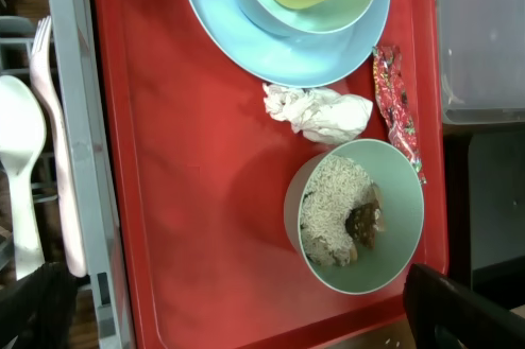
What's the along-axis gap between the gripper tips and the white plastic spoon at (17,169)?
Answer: About 3.9 inches, forward only.
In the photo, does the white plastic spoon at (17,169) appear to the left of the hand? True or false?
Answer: True
